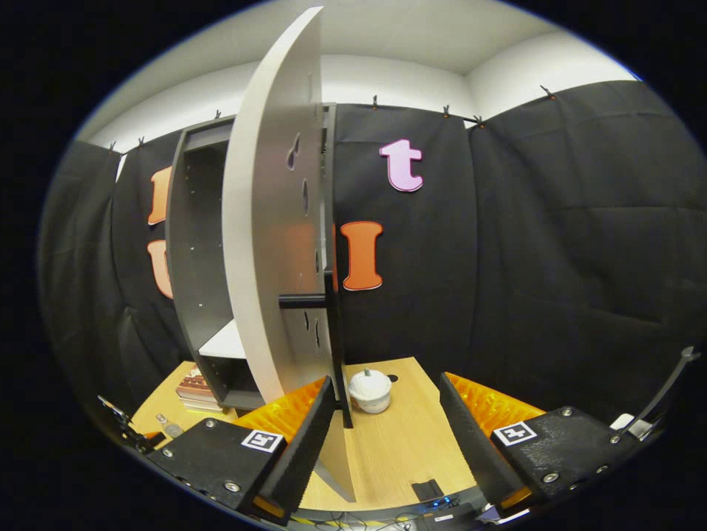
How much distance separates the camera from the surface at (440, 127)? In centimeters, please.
Its depth is about 77.6 cm.

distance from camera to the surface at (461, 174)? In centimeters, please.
Close to 81.9 cm.

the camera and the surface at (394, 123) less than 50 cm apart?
no

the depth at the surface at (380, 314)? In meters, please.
The camera is 0.816 m from the surface at (380, 314).

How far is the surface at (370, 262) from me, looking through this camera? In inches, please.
It's 30.8 in away.

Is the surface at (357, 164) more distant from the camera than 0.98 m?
no

